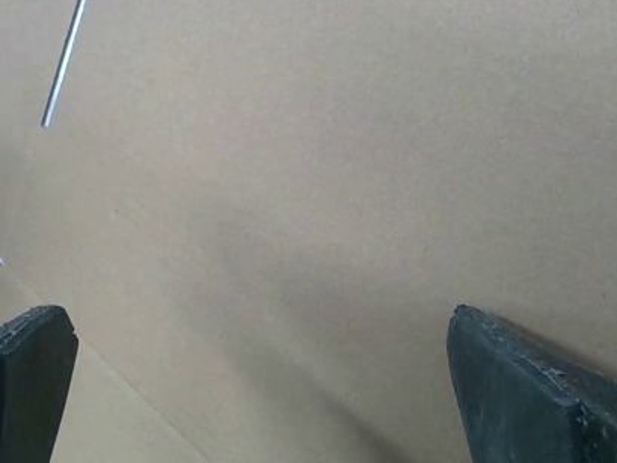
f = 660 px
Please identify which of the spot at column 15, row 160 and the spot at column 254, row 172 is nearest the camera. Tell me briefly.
the spot at column 254, row 172
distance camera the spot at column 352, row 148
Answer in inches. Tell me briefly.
Roughly 7.0 inches.
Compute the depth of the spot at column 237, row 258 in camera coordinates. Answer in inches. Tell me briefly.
Somewhere near 7.8 inches.
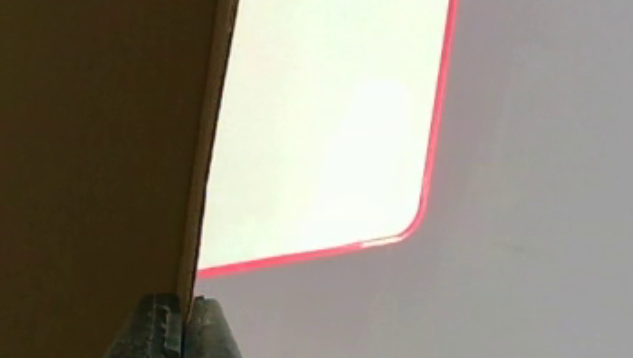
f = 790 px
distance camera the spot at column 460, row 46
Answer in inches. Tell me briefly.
Roughly 22.5 inches.
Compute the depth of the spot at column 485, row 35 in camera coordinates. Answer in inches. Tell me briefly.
Somewhere near 22.4 inches.
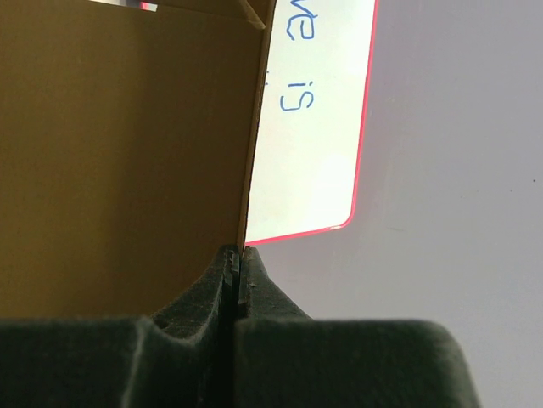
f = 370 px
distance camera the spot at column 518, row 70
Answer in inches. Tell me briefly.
Roughly 20.1 inches.
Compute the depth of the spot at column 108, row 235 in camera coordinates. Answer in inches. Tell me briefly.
Somewhere near 7.5 inches.
